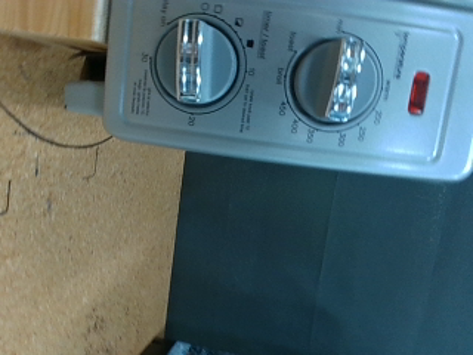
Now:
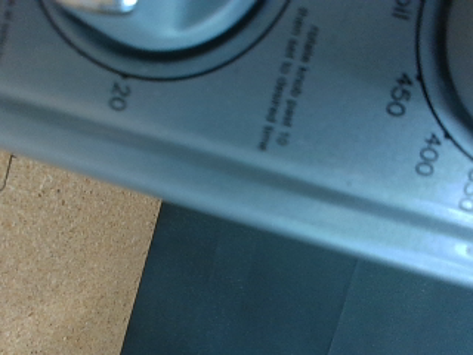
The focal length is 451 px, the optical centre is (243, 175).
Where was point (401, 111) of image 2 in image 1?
[283, 113]
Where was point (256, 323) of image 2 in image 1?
[266, 255]
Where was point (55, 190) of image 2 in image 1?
[120, 172]
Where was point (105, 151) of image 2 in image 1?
[189, 140]
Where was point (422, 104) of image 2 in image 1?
[290, 110]
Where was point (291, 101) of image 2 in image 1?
[248, 115]
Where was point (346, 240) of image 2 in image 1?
[273, 158]
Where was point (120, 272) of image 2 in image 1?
[162, 231]
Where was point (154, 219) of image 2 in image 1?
[178, 190]
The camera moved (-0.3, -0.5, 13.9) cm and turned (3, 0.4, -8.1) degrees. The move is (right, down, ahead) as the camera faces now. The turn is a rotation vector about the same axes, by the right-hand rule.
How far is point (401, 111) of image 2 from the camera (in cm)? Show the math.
In image 1: (283, 113)
Lens distortion: small
Without the rotation = (283, 113) rotated by (-3, -0.4, 8.1) degrees = (286, 143)
Shift in x = 286 - 401 = -115 px
Pixels from centre = 286 - 243 = 43 px
Depth = (focal length × move right - pixels from centre × move ahead) / shift = (451 × (-0.3) - 43 × 13.9) / (-115) = (-135.3 - 597.7) / (-115) = -733 / (-115) = 6.4 cm
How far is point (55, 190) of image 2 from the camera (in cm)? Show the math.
In image 1: (120, 172)
Lens distortion: small
Without the rotation = (120, 172) rotated by (-3, -0.4, 8.1) degrees = (117, 178)
Shift in x = 117 - 55 = 62 px
Pixels from centre = 117 - 243 = -126 px
Depth = (focal length × move right - pixels from centre × move ahead) / shift = (451 × (-0.3) - (-126) × 13.9) / 62 = (-135.3 - (-1751.4)) / 62 = 1616.1 / 62 = 26.1 cm
